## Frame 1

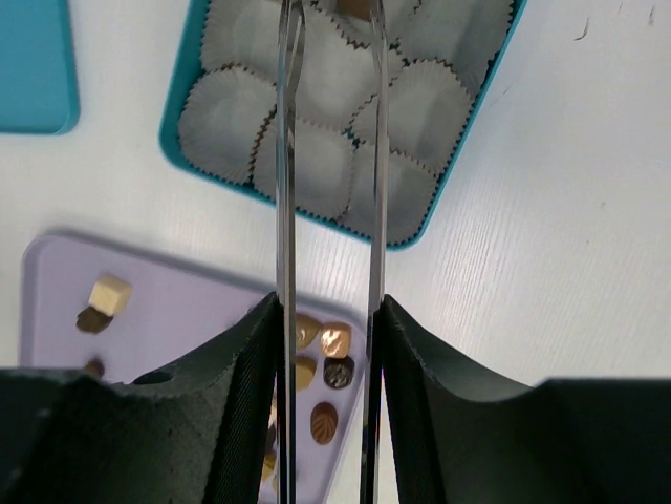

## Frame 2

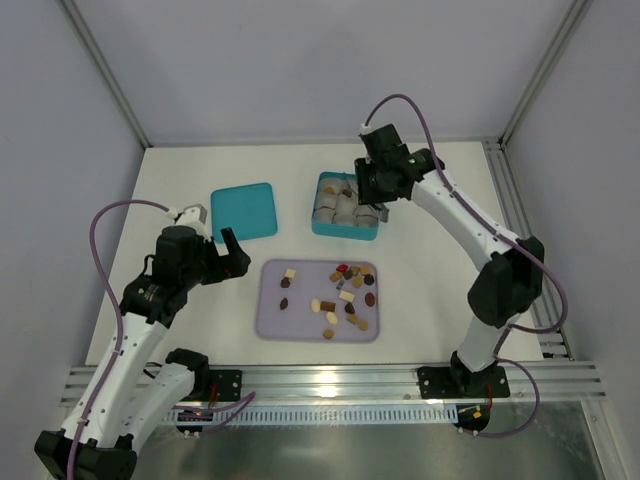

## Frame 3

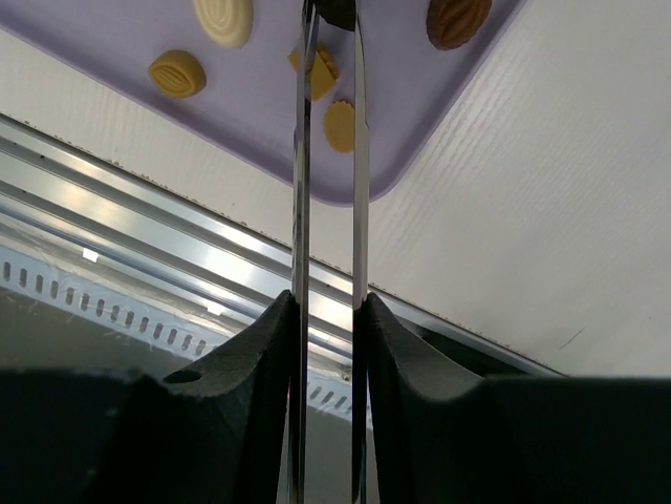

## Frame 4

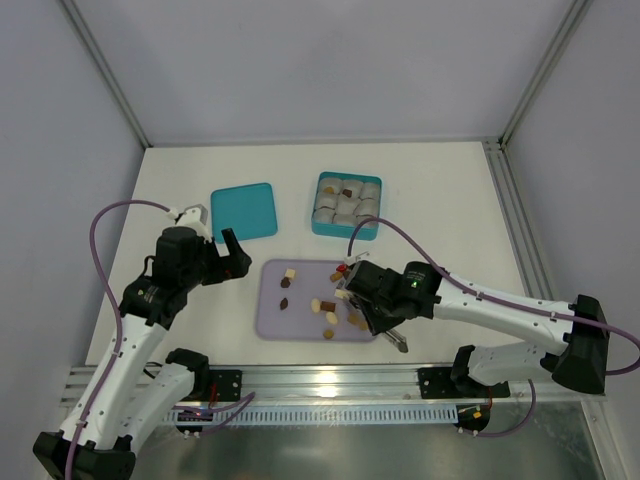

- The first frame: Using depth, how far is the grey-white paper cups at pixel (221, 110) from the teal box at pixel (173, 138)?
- about 0.046 meters
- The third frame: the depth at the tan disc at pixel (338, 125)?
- about 0.203 meters
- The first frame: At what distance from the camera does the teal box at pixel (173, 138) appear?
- about 0.277 meters
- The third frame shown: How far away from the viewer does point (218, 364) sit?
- about 0.082 meters
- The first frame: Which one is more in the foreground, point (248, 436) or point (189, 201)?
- point (248, 436)
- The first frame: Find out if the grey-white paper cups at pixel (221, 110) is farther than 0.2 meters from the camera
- yep
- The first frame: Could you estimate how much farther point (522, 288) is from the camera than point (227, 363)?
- about 0.238 meters
